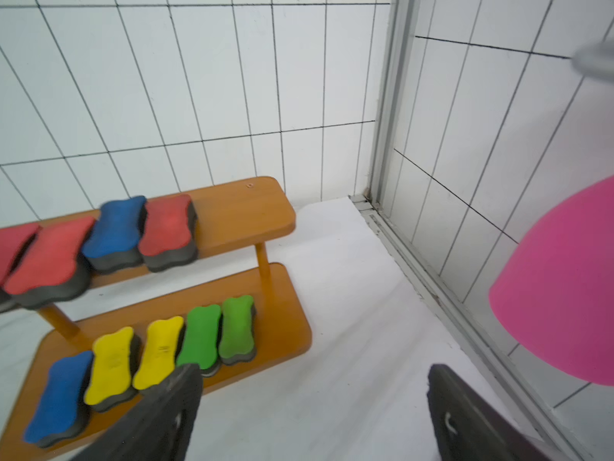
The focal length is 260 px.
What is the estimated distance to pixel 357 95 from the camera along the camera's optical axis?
0.442m

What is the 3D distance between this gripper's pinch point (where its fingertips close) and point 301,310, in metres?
0.245

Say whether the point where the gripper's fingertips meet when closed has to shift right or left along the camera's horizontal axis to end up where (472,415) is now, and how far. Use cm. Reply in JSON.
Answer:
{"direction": "right", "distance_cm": 4.2}

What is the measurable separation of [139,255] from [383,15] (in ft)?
1.447

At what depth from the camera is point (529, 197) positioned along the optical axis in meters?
0.287

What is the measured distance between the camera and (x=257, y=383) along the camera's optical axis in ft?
0.911

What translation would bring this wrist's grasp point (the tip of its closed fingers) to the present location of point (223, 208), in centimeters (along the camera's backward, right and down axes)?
(-16.9, -8.7, -7.2)

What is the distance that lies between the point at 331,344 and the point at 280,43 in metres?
0.397

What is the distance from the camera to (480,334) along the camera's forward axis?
32.1cm

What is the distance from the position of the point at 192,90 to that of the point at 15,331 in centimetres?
37.6

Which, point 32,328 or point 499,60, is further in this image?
point 32,328

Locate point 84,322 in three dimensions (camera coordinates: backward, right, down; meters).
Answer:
(-0.335, -0.282, 0.109)

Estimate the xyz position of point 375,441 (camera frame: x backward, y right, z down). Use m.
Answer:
(-0.236, 0.063, 0.181)

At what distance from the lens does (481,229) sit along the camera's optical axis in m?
0.350

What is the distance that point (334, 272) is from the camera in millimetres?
394

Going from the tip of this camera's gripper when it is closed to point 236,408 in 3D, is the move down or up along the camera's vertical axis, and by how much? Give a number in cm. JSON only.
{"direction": "down", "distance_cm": 11.5}

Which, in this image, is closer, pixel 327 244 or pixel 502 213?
pixel 502 213

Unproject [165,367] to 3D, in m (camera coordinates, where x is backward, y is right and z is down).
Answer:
(-0.262, -0.141, 0.128)

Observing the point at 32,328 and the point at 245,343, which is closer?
the point at 245,343

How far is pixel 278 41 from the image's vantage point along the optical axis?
380 mm

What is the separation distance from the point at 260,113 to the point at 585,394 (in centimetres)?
51.5

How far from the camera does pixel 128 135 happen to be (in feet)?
1.311

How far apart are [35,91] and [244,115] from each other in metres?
0.263

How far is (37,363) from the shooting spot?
295mm

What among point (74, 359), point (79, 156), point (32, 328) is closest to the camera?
point (74, 359)

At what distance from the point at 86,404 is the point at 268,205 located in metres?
0.244

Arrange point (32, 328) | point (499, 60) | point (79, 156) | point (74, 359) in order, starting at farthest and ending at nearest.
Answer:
point (79, 156), point (32, 328), point (499, 60), point (74, 359)
